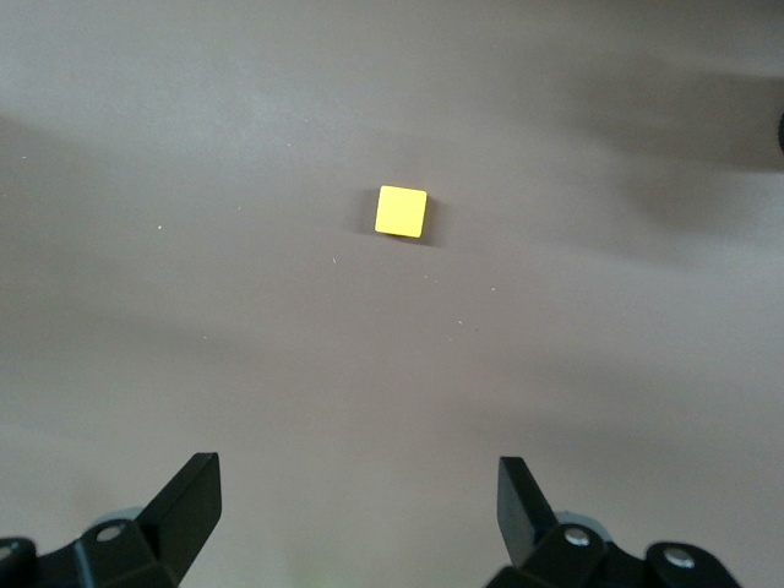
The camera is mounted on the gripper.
TCP to the block at [401, 211] along tool axis ... 14.3 in
left-right and up-down from the gripper axis to the block at [401, 211] ... right: 0.8 in, up: 4.3 in
